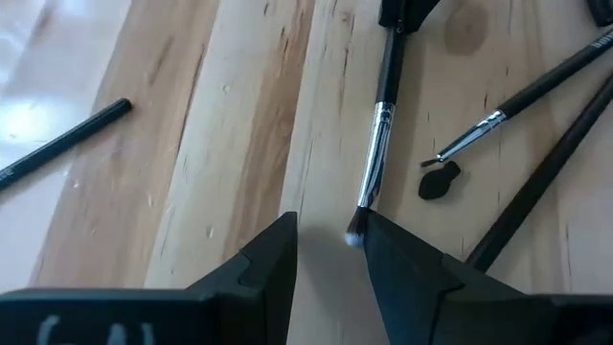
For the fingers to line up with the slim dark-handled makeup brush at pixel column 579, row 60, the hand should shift 9.2 centimetres to the right.
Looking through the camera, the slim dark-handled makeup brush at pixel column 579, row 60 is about 11.6 centimetres away.
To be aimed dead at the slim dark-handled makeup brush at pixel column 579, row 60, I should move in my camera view up.
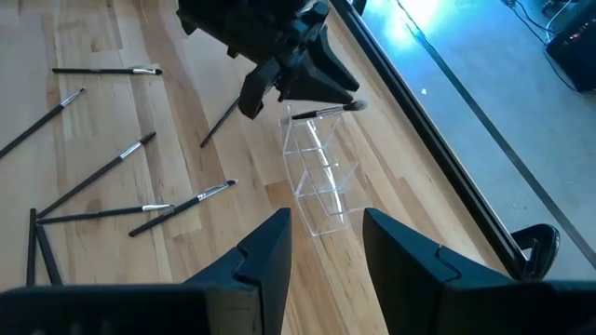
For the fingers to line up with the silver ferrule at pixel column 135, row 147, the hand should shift 23.0 centimetres to the left.
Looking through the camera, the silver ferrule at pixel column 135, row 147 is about 39.0 centimetres away.
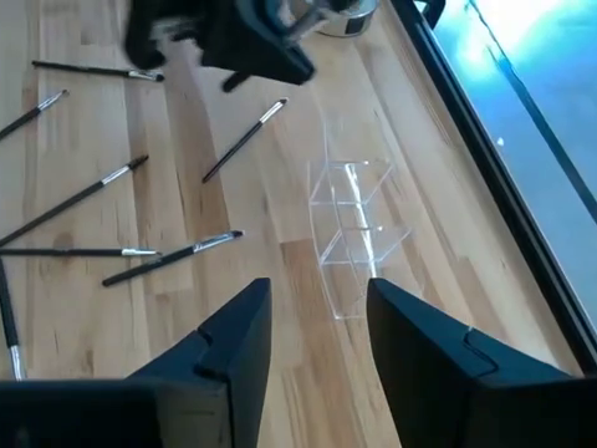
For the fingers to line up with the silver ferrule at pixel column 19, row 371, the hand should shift 21.9 centimetres to the left.
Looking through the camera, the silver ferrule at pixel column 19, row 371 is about 31.0 centimetres away.
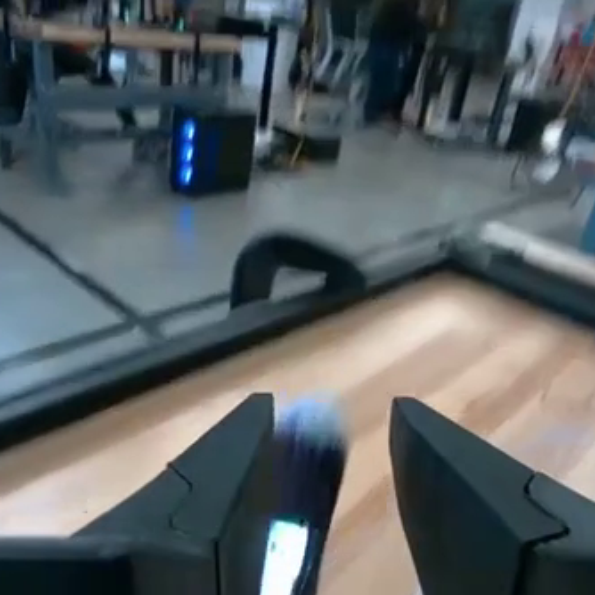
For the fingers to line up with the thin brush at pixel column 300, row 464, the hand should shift 0.8 centimetres to the left.
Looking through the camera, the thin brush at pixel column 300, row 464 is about 11.5 centimetres away.
